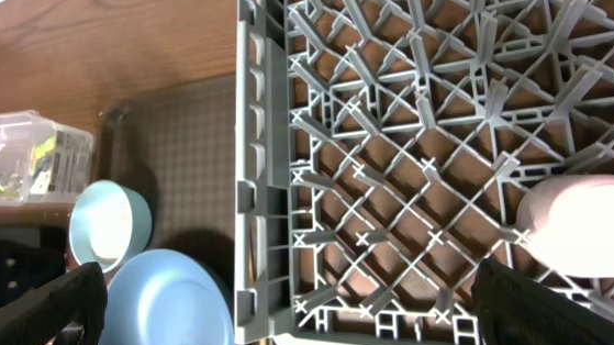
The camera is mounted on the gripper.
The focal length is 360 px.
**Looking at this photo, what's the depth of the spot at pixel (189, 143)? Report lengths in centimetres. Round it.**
I'd say 47 cm.

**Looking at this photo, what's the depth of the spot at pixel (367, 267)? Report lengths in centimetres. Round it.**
I'd say 36 cm.

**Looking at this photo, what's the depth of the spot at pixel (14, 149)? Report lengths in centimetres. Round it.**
I'd say 64 cm.

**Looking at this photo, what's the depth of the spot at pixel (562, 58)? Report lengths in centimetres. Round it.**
I'd say 31 cm.

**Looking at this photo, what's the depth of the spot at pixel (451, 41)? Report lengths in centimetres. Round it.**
I'd say 34 cm.

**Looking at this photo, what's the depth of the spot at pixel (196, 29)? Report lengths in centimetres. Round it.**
I'd say 50 cm.

